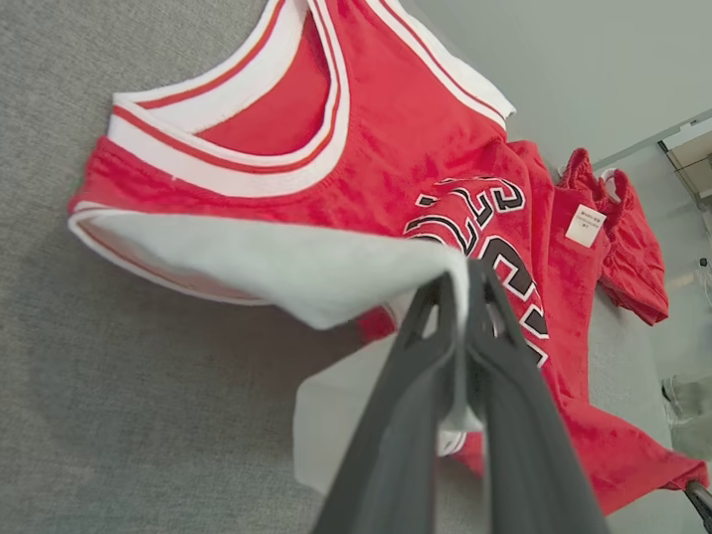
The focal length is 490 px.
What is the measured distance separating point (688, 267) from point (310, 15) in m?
3.115

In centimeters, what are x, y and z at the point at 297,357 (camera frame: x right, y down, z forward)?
(-2.4, 3.8, 21.6)

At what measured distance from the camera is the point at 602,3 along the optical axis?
0.622 meters

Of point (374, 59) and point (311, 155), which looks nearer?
point (311, 155)

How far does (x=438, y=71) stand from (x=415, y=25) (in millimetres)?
35

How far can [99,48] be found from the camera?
0.192 metres

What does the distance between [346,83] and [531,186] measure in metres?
0.158

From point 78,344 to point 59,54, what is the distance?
101 mm

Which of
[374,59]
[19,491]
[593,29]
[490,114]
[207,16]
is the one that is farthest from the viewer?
[593,29]

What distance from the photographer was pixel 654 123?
799 millimetres

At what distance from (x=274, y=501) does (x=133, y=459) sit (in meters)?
0.057

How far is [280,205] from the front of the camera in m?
0.221

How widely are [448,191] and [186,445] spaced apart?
18.2 cm

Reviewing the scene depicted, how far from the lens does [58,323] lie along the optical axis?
16.6 cm

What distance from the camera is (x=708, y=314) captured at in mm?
2578

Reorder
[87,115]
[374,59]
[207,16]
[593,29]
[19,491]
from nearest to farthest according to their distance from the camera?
[19,491] → [87,115] → [207,16] → [374,59] → [593,29]

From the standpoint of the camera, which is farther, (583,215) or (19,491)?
(583,215)

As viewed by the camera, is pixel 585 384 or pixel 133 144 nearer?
pixel 133 144

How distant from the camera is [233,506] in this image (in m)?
0.191

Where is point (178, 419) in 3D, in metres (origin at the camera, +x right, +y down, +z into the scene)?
(-0.061, 0.053, 0.183)

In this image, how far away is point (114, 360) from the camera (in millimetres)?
174

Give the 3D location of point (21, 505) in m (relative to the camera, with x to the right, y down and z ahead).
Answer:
(-0.096, 0.069, 0.155)

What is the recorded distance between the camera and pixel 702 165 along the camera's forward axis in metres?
3.031
